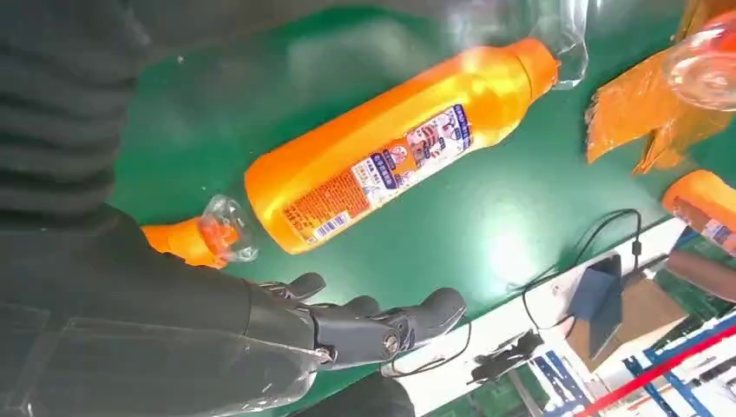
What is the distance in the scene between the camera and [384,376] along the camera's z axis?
0.797 meters

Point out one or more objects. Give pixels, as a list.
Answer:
- bottle (399, 161)

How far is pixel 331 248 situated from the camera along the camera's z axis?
446 millimetres

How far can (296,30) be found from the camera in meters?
0.266

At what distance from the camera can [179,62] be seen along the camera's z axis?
0.832ft

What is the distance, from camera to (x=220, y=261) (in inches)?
12.74

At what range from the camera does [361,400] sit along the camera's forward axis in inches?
29.61
